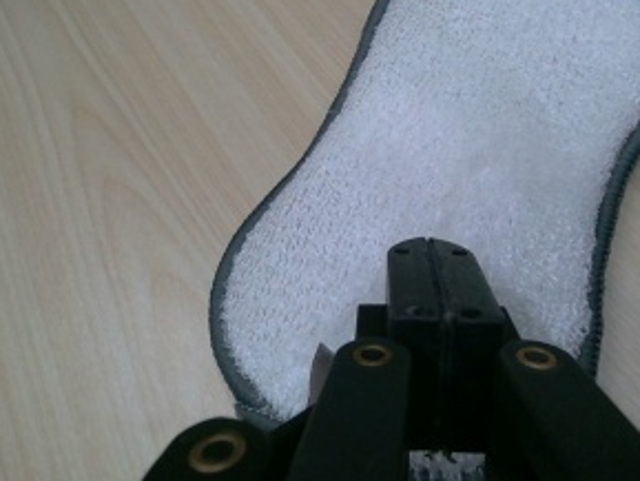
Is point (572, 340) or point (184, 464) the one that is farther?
point (572, 340)

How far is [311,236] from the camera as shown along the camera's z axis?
129mm

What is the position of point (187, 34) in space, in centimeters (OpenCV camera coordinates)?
(-5.1, -8.0, 19.5)

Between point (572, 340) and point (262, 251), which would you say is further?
point (262, 251)

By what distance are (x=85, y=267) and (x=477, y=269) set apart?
125 millimetres

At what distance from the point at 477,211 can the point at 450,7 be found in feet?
0.275

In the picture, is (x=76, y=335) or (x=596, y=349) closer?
(x=596, y=349)

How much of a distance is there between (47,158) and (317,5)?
0.372 feet

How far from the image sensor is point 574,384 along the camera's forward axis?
59 mm

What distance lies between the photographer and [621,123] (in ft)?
0.433

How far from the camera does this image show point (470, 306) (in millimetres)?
75

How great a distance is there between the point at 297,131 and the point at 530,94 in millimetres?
75

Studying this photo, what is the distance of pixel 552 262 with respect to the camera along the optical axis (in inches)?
4.79

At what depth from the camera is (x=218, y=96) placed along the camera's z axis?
6.98 inches

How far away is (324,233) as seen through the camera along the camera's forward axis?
0.422ft

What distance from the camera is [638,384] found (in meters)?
0.107

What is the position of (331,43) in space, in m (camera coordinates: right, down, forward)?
(0.004, -0.072, 0.175)

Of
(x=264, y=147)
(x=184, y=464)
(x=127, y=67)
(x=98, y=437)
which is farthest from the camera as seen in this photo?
(x=127, y=67)

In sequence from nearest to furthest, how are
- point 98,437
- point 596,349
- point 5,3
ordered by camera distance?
point 596,349 → point 98,437 → point 5,3

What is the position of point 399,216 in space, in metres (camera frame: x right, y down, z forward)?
(0.021, -0.006, 0.126)

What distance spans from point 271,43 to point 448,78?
7.0cm

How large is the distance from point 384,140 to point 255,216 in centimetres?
4.6

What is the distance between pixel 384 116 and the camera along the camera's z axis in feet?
0.499
